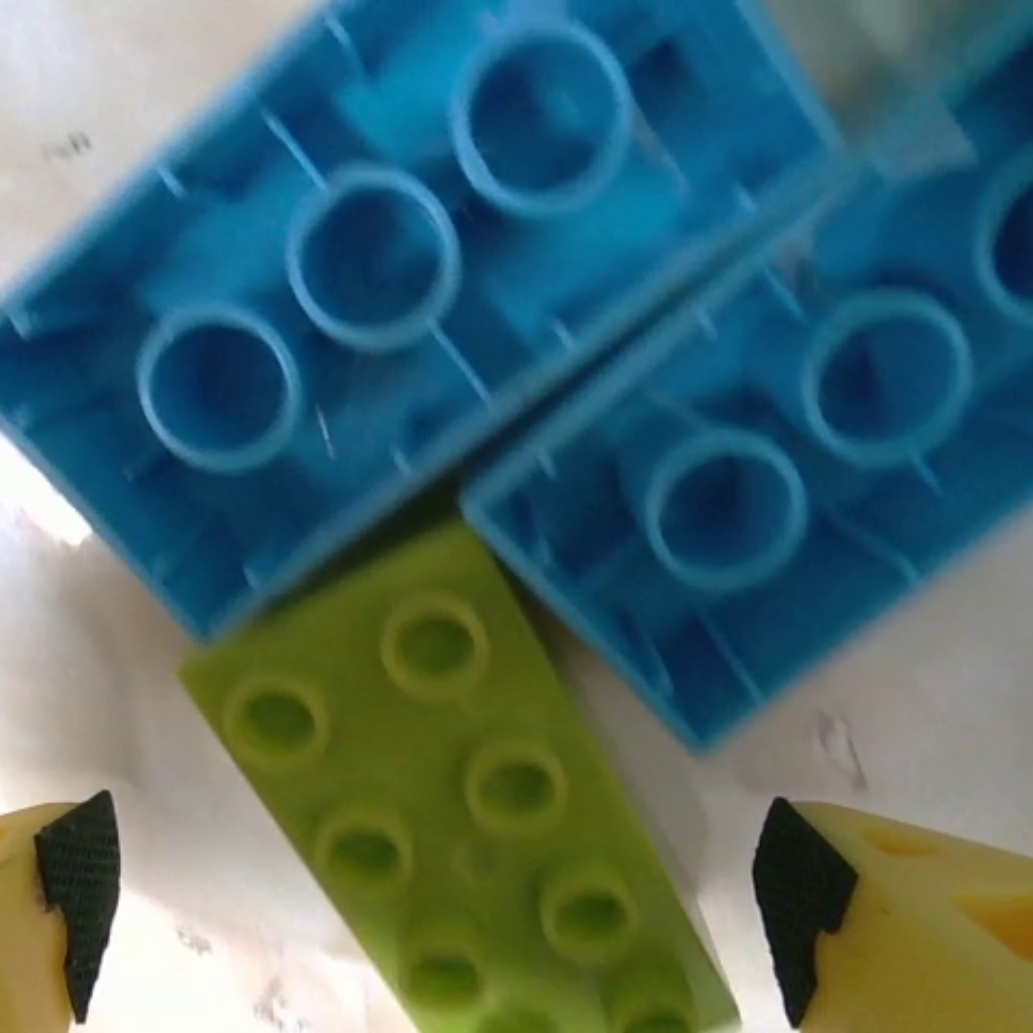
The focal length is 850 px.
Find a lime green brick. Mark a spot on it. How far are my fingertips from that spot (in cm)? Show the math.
Where the fingertips would meet: at (434, 845), depth ≈ 9.3 cm
Lime green brick: at (397, 715), depth ≈ 7.9 cm
Forward = object depth − fingertip depth = 7.9 − 9.3 = -1.4 cm
Right of the fingertips ≈ -0.4 cm
Down from the fingertips ≈ -1.8 cm
Total distance = √(forward² + right² + down²) = √((-1.4)² + (-0.4)² + (-1.8)²) = 2.3 cm
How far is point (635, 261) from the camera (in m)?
0.076
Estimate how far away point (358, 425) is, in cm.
7.8
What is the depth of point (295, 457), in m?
0.079
